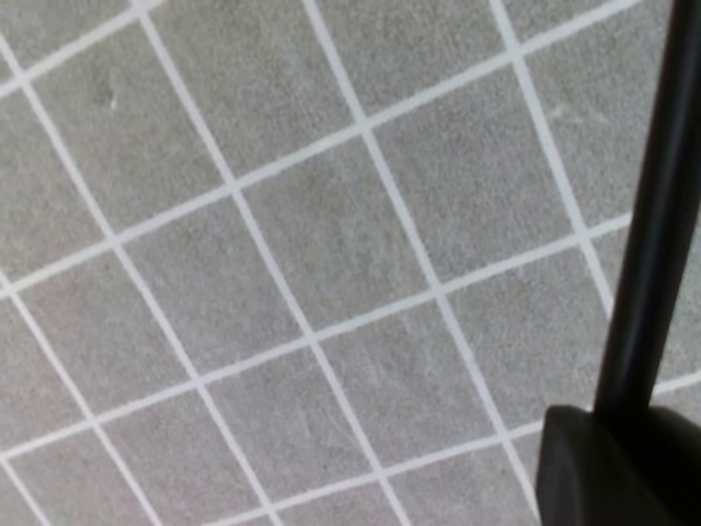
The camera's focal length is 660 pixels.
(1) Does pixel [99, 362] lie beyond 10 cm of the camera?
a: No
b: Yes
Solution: b
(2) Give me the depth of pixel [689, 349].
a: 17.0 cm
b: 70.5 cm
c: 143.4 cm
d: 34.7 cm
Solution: a
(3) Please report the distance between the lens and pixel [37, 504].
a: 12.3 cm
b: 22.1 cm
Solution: b
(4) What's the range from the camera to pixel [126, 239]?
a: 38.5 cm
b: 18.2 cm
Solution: b
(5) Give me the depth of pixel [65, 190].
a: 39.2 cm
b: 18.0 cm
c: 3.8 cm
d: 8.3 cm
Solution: b
